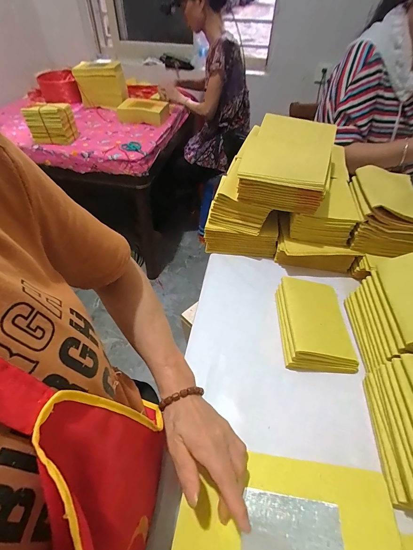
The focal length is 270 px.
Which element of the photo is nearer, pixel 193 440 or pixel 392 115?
pixel 193 440

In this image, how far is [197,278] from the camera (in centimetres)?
183.6

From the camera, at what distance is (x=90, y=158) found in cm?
123.8

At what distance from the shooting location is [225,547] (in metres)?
0.26

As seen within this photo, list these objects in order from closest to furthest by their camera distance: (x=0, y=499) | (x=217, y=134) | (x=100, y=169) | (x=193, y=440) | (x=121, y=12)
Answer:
1. (x=0, y=499)
2. (x=193, y=440)
3. (x=100, y=169)
4. (x=217, y=134)
5. (x=121, y=12)

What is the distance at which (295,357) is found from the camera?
1.441ft

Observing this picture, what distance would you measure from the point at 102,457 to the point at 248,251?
0.52m

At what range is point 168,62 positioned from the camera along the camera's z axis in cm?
186.2

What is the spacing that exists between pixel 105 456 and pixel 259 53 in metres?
2.51

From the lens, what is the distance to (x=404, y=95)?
0.82 m

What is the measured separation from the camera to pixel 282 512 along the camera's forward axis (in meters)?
0.29

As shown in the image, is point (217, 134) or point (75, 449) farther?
point (217, 134)

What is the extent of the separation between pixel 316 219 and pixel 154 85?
1775 mm

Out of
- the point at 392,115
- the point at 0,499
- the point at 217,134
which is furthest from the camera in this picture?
the point at 217,134

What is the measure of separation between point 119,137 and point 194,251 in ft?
3.04

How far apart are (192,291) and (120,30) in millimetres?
1852

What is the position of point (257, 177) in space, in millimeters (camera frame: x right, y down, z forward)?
(95, -184, 508)

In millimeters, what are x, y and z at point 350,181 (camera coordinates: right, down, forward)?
(339, -220, 636)

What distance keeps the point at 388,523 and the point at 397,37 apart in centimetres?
107.9

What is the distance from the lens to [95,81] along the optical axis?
5.172ft

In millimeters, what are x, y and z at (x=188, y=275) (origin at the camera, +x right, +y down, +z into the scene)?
(-125, 2, 1863)

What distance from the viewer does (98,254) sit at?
0.27 meters

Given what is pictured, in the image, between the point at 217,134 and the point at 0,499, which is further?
the point at 217,134
